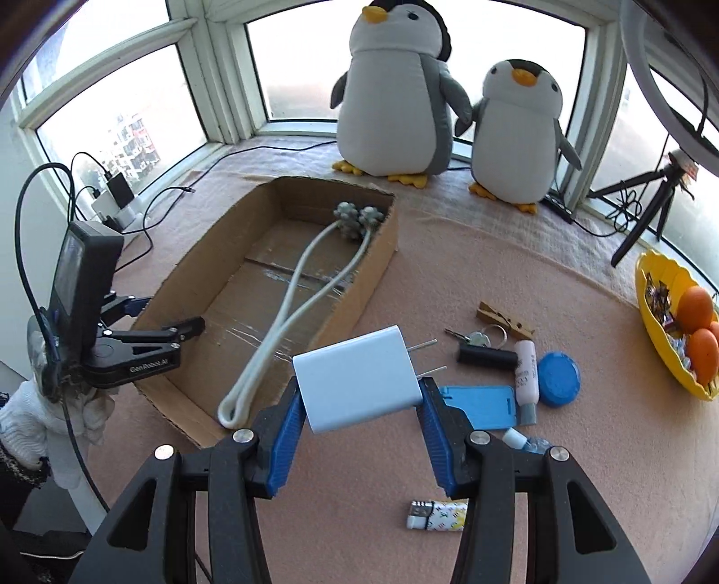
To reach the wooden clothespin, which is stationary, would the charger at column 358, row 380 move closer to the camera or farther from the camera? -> Farther.
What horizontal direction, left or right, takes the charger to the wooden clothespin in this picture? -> Right.
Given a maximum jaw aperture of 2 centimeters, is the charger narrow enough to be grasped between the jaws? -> No.
